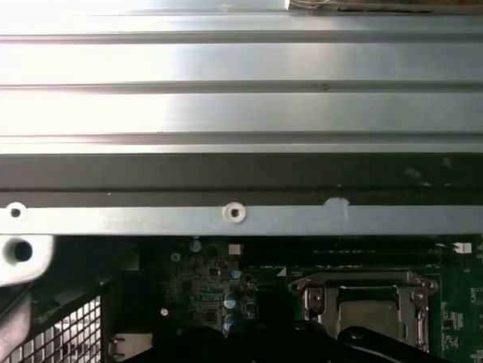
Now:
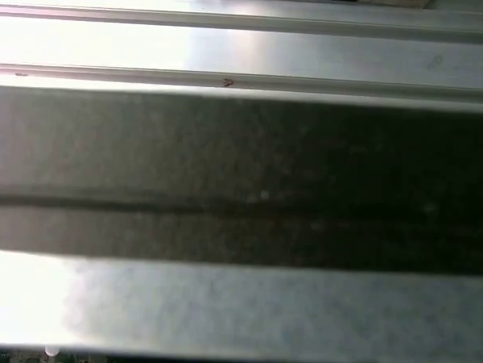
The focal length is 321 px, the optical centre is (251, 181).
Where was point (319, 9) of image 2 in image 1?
[399, 21]
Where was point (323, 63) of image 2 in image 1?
[405, 67]
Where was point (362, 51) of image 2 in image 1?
[436, 55]
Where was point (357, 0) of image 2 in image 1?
[431, 11]
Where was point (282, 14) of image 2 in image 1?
[369, 27]
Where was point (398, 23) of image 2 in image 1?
[465, 29]
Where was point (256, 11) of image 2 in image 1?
[348, 26]
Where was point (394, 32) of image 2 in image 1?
[461, 37]
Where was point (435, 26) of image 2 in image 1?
out of view
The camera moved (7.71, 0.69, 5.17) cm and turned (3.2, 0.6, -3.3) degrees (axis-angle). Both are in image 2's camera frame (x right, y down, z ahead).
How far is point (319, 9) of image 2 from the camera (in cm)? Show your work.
Same point in image 1: (399, 21)
Lens distortion: small
Corrected for the turn = (399, 21) rotated by (-3.2, -0.6, 3.3) degrees = (400, 52)
Shift in x = 400 − 319 = 81 px
Pixels from centre = 400 − 251 = 149 px
Depth = (focal length × move right − pixels from centre × move ahead) ÷ shift = (321 × 7.71 − 149 × 5.17) ÷ 81 = (2474.91 − 770.33) ÷ 81 = 1704.58 ÷ 81 = 21.0 cm
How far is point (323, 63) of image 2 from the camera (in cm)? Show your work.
Same point in image 1: (405, 67)
Lens distortion: small
Corrected for the turn = (405, 67) rotated by (-3.2, -0.6, 3.3) degrees = (404, 96)
Shift in x = 404 − 323 = 81 px
Pixels from centre = 404 − 251 = 153 px
Depth = (focal length × move right − pixels from centre × move ahead) ÷ shift = (321 × 7.71 − 153 × 5.17) ÷ 81 = (2474.91 − 791.01) ÷ 81 = 1683.9 ÷ 81 = 20.8 cm
